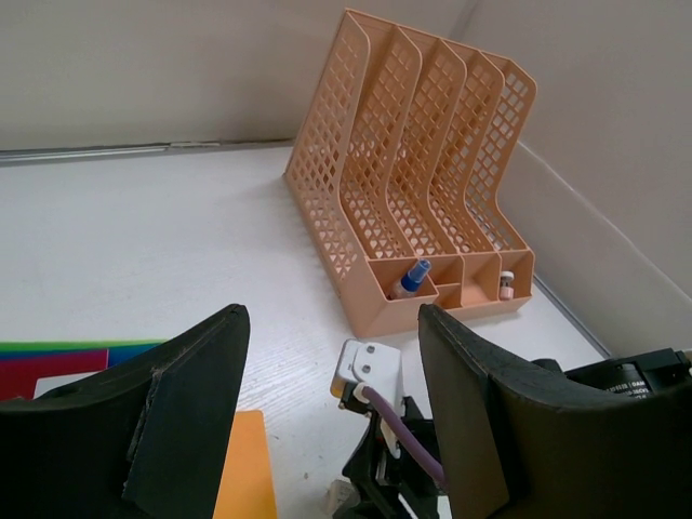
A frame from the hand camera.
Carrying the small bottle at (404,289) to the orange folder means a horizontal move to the left in the frame.
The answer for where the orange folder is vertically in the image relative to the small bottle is down.
